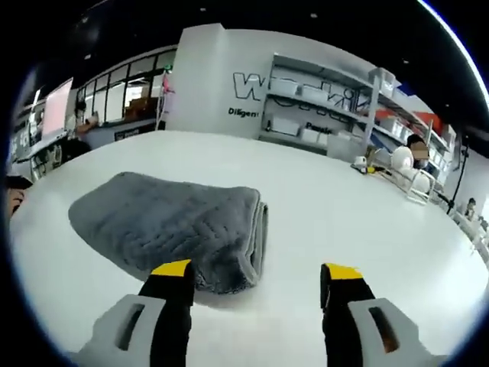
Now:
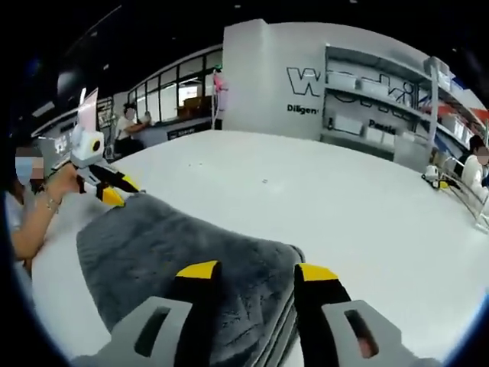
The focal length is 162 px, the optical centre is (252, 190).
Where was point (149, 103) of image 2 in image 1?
[97, 102]
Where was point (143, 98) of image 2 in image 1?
[91, 96]
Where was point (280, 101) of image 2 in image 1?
[222, 104]
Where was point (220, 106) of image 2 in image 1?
[165, 108]
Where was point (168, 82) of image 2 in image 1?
[117, 81]
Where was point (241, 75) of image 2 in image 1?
[189, 78]
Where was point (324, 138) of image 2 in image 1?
[262, 139]
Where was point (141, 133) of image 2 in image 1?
[89, 134]
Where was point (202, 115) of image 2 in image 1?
[147, 117]
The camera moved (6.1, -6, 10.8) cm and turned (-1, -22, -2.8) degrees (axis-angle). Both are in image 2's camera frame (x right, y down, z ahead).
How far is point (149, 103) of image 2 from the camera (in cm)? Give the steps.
Same point in image 1: (97, 102)
Lens distortion: too large to triangulate
Estimated depth: about 427.8 cm
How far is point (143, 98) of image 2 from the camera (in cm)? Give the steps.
Same point in image 1: (91, 96)
Lens distortion: too large to triangulate
Estimated depth: about 431.7 cm
